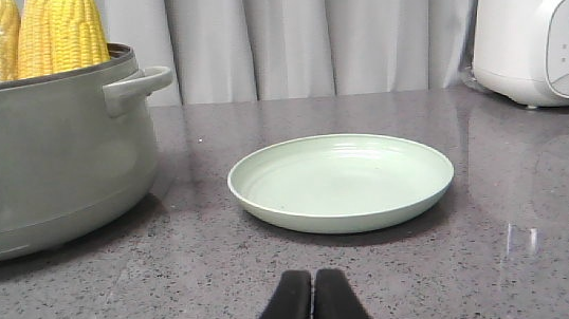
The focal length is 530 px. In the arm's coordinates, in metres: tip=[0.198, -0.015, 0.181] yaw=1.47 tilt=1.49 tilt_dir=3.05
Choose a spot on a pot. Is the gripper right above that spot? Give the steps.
Pot: pixel (66, 142)
Going straight down, the gripper lands: below the image
Error right in the image ~ -0.176 m
Error up in the image ~ 0.257 m
Image right, in the arm's axes = (cos(yaw), sin(yaw)) = (cos(1.47), sin(1.47)) = (0.101, 0.995)
Image up, in the arm's axes = (-sin(yaw), cos(yaw)) = (-0.995, 0.101)
Move = error right * image right + error up * image up = -0.176 * (0.101, 0.995) + 0.257 * (-0.995, 0.101) = (-0.273, -0.149) m
Goal = tip + move = (0.198, -0.015) + (-0.273, -0.149) = (-0.075, -0.164) m
Length of the move = sqrt((-0.273)**2 + (-0.149)**2) = 0.311 m
Lined up (within 0.02 m)? 0.311 >= 0.02, so no
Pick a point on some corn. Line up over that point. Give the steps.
Corn: pixel (77, 36)
Going straight down, the gripper lands: below the image
Error right in the image ~ -0.199 m
Error up in the image ~ 0.373 m
Image right, in the arm's axes = (cos(yaw), sin(yaw)) = (cos(1.47), sin(1.47)) = (0.101, 0.995)
Image up, in the arm's axes = (-sin(yaw), cos(yaw)) = (-0.995, 0.101)
Move = error right * image right + error up * image up = -0.199 * (0.101, 0.995) + 0.373 * (-0.995, 0.101) = (-0.391, -0.160) m
Goal = tip + move = (0.198, -0.015) + (-0.391, -0.160) = (-0.193, -0.175) m
Length of the move = sqrt((-0.391)**2 + (-0.160)**2) = 0.422 m
Lined up before the move (within 0.02 m)? 0.422 >= 0.02, so no
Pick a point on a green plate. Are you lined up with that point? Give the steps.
Green plate: pixel (327, 183)
Going straight down, the gripper lands: below the image
Error right in the image ~ 0.006 m
Error up in the image ~ 0.349 m
Image right, in the arm's axes = (cos(yaw), sin(yaw)) = (cos(1.47), sin(1.47)) = (0.101, 0.995)
Image up, in the arm's axes = (-sin(yaw), cos(yaw)) = (-0.995, 0.101)
Move = error right * image right + error up * image up = 0.006 * (0.101, 0.995) + 0.349 * (-0.995, 0.101) = (-0.347, 0.041) m
Goal = tip + move = (0.198, -0.015) + (-0.347, 0.041) = (-0.149, 0.026) m
Length of the move = sqrt((-0.347)**2 + 0.041**2) = 0.349 m
Lined up (within 0.02 m)? 0.349 >= 0.02, so no
